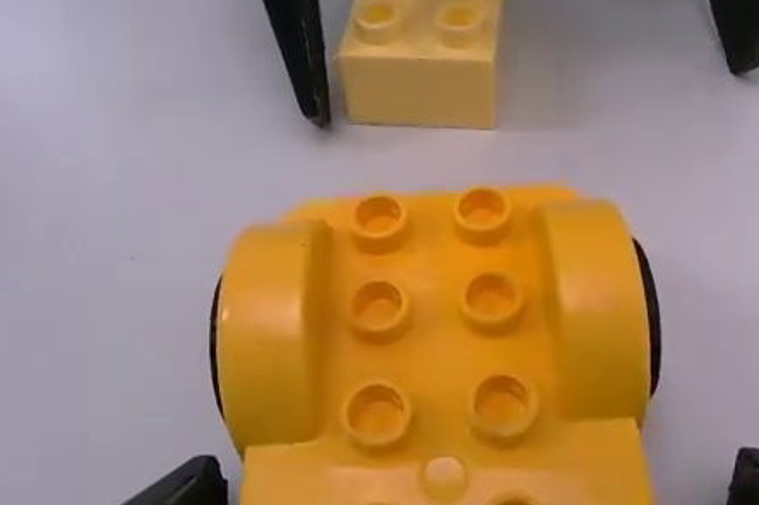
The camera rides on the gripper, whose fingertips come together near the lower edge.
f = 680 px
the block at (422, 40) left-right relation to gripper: left
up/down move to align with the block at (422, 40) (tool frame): 5.1 centimetres up
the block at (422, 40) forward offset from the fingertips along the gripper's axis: 7.3 centimetres
